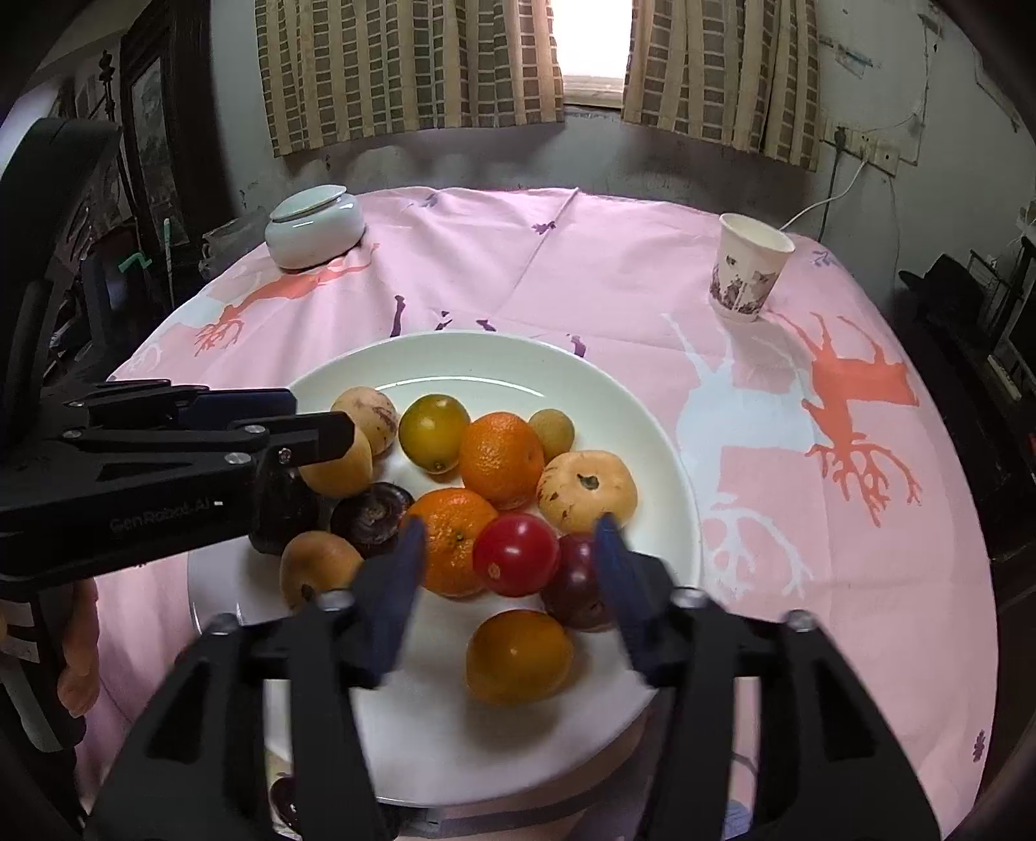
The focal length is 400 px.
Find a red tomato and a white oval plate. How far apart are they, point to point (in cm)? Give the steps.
Red tomato: pixel (516, 550), depth ≈ 12.4 cm
White oval plate: pixel (433, 746), depth ≈ 12.0 cm
Gap in the image plane ≈ 9.7 cm
Depth gap = 12.4 - 12.0 = 0.4 cm
Total distance = √(gap in the image plane² + depth gap²) = √(9.7² + 0.4²) = 9.7 cm
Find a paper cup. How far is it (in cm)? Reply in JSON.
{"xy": [753, 255], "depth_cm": 26.0}
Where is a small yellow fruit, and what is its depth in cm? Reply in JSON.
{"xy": [350, 474], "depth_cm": 17.0}
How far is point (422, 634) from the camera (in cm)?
15.8
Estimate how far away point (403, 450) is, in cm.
20.5
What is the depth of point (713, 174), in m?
0.767
